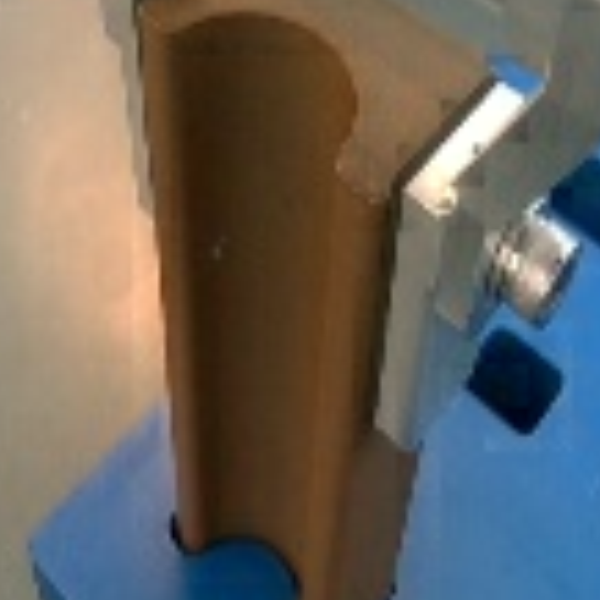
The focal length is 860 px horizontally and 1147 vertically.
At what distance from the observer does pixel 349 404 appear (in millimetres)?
129

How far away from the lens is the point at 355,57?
0.402 ft

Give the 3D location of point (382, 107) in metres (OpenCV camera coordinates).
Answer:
(0.011, -0.019, 0.117)

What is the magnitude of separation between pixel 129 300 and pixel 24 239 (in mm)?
47

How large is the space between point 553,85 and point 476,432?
13.6 cm

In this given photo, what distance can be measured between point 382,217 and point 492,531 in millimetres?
120

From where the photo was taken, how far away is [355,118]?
0.384ft

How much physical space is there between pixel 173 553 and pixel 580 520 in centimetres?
10.2

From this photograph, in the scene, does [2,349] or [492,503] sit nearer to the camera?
[492,503]

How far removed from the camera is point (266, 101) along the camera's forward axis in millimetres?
133

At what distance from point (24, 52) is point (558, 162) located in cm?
32.5

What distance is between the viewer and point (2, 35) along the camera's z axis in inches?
15.26

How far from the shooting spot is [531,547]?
211mm

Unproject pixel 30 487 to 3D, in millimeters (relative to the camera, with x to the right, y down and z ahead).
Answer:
(-86, 45, 267)

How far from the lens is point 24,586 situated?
0.816 feet

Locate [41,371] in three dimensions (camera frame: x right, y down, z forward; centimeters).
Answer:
(-8.9, 1.9, 29.2)

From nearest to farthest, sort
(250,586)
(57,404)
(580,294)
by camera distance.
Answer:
(250,586) → (580,294) → (57,404)

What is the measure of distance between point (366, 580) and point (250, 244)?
0.058m

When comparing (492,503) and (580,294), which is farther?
(580,294)

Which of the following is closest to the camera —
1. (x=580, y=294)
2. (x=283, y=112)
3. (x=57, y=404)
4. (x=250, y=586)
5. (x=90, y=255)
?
(x=283, y=112)

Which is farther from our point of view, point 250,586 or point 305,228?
point 250,586

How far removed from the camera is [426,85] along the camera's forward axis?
4.72 inches

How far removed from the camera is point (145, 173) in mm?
142
